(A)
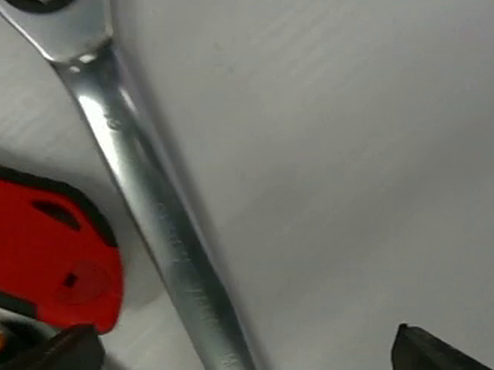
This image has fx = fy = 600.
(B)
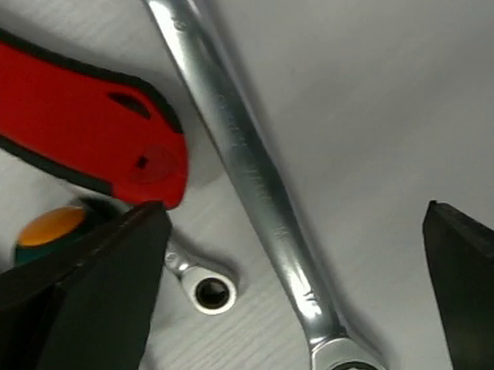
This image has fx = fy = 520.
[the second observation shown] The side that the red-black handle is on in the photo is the left.
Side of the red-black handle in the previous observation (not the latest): left.
